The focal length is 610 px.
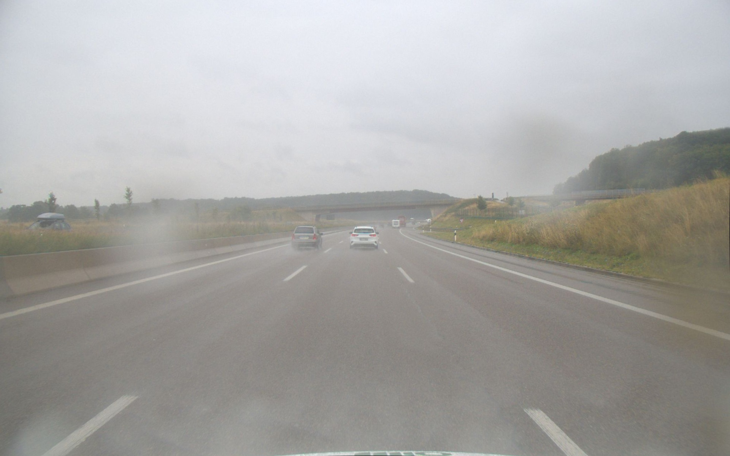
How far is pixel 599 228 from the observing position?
3229 cm

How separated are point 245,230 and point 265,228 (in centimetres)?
749

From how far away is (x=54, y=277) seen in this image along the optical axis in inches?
553

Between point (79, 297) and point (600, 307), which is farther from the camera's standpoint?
point (79, 297)

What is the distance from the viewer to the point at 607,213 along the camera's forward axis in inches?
1347

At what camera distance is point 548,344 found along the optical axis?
815 cm

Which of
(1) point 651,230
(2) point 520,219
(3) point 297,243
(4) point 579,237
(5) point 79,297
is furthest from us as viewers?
(2) point 520,219

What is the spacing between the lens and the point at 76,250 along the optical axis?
16.5 m

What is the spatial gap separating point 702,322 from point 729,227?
45.6 feet

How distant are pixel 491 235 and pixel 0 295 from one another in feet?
159

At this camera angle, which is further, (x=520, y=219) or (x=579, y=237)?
(x=520, y=219)

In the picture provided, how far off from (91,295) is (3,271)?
5.69 ft

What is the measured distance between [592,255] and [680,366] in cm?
2469

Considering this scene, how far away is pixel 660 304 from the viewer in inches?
480

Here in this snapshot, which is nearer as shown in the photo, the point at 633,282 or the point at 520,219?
the point at 633,282

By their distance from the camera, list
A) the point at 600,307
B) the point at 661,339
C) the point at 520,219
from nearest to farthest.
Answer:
the point at 661,339
the point at 600,307
the point at 520,219

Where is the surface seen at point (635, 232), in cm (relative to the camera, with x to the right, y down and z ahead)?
(1202, 36, 2789)

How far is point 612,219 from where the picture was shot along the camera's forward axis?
33.1m

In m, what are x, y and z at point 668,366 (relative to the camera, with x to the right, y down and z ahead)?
(3.34, 1.52, 6.87)

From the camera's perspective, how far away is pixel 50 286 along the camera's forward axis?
44.6 feet

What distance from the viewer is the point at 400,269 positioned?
21550 mm

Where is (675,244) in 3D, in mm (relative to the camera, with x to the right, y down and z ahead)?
(11880, 734, 24000)

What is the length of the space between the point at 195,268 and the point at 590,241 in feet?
67.4
